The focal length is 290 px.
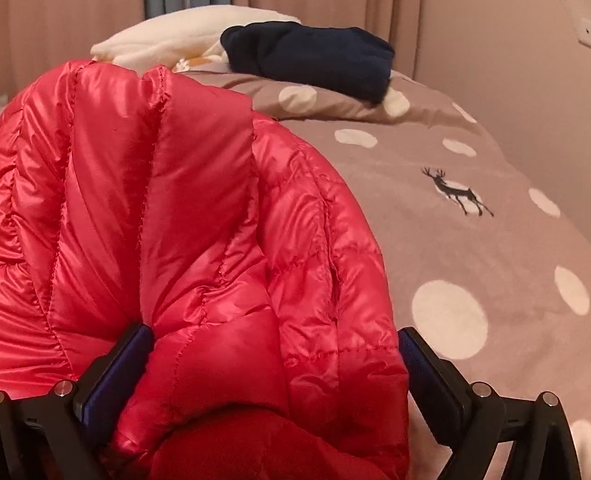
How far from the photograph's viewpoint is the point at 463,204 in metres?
0.297

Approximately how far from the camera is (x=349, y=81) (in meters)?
0.436

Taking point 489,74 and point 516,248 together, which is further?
point 489,74

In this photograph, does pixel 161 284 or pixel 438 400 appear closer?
pixel 438 400

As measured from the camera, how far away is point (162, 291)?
0.097m

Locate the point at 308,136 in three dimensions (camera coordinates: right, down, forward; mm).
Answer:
(21, -156, 411)

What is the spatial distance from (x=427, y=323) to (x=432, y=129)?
17.07 inches

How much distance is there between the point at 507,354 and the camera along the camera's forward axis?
162 millimetres

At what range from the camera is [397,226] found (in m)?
0.262

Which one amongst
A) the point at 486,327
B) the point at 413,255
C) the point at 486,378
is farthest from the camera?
the point at 413,255

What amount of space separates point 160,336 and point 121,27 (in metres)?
1.374

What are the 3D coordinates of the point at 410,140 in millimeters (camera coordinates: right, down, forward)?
(192, -166, 428)

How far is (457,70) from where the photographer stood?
2.984 feet

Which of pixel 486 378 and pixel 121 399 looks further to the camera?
pixel 486 378

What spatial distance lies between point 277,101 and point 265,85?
38 mm

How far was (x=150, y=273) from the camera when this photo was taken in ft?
0.315

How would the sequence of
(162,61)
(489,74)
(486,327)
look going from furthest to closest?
1. (489,74)
2. (162,61)
3. (486,327)

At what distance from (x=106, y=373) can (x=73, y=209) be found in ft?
0.217

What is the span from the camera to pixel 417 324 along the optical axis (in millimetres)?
185

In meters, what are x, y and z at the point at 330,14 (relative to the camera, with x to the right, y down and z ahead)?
(0.167, -0.974, 0.944)

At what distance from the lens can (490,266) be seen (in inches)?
9.02

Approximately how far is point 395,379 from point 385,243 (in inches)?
7.02

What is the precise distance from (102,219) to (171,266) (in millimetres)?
33
